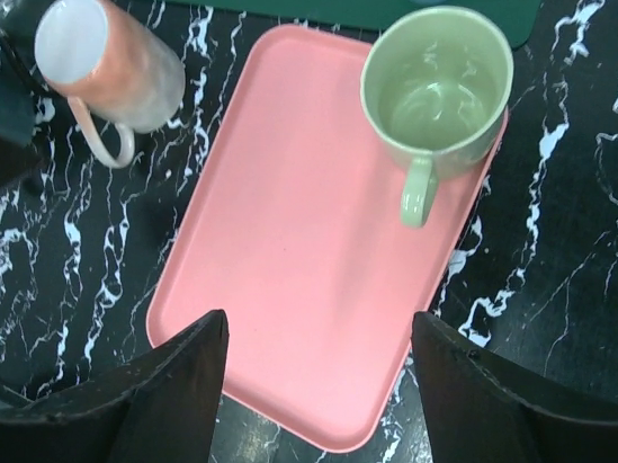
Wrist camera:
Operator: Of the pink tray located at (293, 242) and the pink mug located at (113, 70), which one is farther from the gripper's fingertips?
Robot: the pink mug
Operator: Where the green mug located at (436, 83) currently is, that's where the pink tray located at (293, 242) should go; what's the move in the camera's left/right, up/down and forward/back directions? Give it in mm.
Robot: right: 108 mm, up: 115 mm and back: 42 mm
